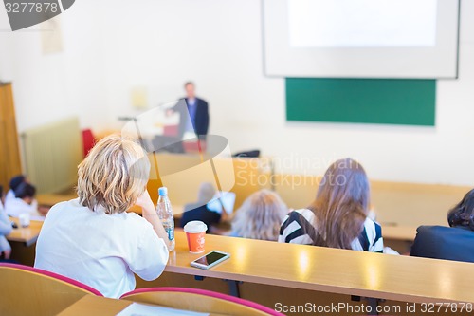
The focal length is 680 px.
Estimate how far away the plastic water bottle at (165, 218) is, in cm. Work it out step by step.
Edges: (158, 188), (173, 249)
Actual span across the line of sight ≈ 28.6 cm
Apparent span = √((173 - 158)² + (249 - 188)²) = 63 px
Depth = focal length · actual span / apparent span = 680 · 28.6 / 63 = 308.7 cm
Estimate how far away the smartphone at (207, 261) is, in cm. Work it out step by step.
Edges: (190, 264), (230, 255)
Actual span across the line of sight ≈ 17.3 cm
Apparent span = √((230 - 190)² + (264 - 255)²) = 41 px
Depth = focal length · actual span / apparent span = 680 · 17.3 / 41 = 286.9 cm
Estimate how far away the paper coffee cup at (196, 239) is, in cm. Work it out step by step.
Edges: (195, 220), (195, 253)
Actual span across the line of sight ≈ 14.4 cm
Apparent span = 253 - 220 = 33 px
Depth = focal length · actual span / apparent span = 680 · 14.4 / 33 = 296.7 cm
